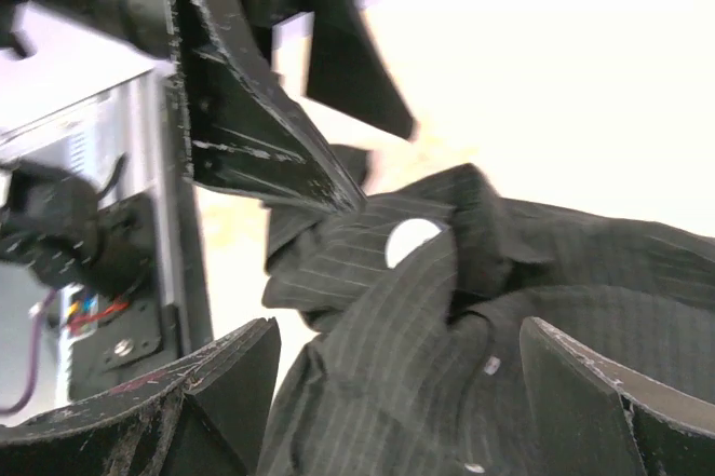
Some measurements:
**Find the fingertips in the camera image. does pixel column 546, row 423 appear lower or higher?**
Lower.

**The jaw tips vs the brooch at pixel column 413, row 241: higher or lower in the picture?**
Lower.

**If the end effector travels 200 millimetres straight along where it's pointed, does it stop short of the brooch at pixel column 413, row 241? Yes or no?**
No.

